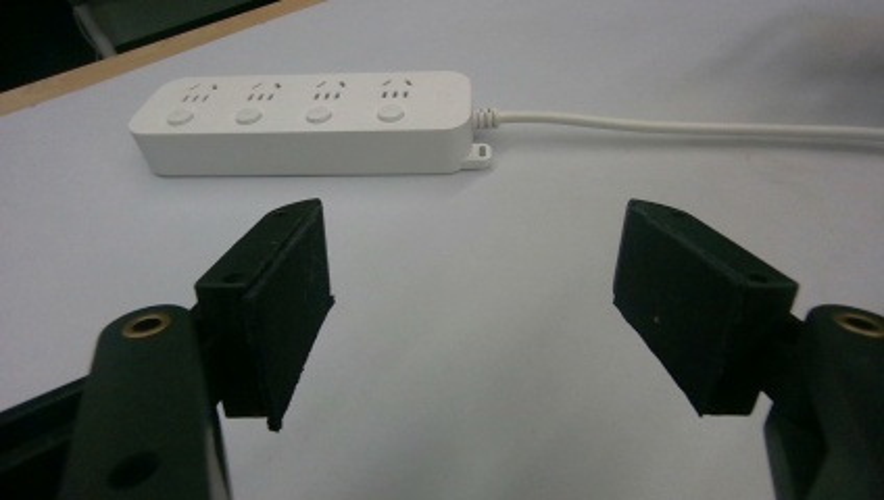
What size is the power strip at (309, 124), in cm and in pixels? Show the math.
Physical span ≈ 19.5 cm
Opposite edges: (130, 129), (470, 121)
Span in the image = √((470 − 130)² + (129 − 121)²) = 340 px
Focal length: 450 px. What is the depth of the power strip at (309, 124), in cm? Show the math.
Distance from the camera = focal length × physical span / span in the image = 450 × 19.5 / 340 = 25.8 cm
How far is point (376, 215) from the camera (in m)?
0.245
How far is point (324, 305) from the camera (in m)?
0.104
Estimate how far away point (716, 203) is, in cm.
24.1
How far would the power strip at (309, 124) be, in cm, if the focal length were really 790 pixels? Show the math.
Distance from the camera = focal length × physical span / span in the image = 790 × 19.5 / 340 = 45.3 cm
